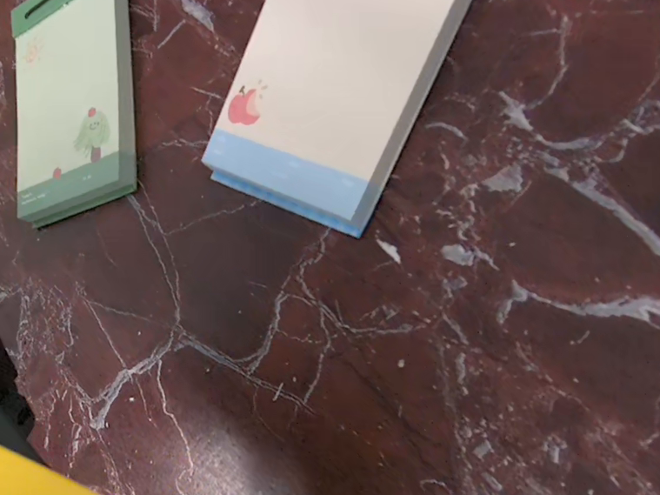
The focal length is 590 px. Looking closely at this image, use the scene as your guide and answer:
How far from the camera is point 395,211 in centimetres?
29.0

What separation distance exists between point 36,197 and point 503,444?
11.62 inches

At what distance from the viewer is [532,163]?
0.274 metres

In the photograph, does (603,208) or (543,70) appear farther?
(543,70)

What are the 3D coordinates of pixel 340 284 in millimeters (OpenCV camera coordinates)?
(3, 17, 290)

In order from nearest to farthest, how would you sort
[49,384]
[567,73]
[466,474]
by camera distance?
[466,474]
[567,73]
[49,384]

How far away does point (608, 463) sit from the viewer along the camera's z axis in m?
0.240

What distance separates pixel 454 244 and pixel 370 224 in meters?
0.037

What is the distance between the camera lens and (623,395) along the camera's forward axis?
24.4 centimetres

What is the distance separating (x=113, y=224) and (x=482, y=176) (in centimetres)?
20.2

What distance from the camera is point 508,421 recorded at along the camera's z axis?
252 mm

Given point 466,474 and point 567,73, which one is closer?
point 466,474

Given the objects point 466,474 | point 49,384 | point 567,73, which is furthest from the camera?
point 49,384

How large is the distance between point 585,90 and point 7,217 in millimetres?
339

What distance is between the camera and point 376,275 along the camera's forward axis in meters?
0.285

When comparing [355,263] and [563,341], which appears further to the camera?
[355,263]

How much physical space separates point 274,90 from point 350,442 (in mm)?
162

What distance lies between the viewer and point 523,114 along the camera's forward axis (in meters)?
0.280

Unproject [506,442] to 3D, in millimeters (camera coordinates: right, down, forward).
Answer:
(65, 72, 251)

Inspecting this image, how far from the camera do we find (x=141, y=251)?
0.336 meters

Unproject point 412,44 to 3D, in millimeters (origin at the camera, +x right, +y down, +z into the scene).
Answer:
(30, -78, 287)

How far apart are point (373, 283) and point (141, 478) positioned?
159mm

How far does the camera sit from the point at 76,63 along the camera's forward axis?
36.5 centimetres
